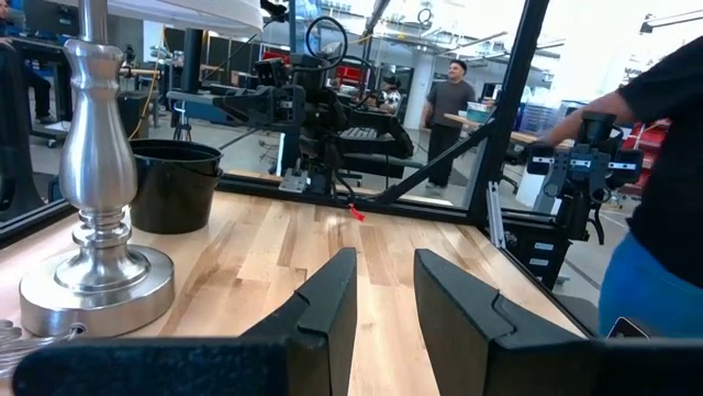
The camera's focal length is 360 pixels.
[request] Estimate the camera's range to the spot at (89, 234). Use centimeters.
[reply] The depth is 32.8 cm.
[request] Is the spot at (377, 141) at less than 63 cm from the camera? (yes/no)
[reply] no
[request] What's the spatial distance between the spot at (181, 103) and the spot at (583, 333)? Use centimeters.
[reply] Estimated: 119.4 cm.
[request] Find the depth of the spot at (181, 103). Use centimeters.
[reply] Estimated at 113.6 cm.
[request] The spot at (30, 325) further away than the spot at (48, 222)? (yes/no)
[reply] no
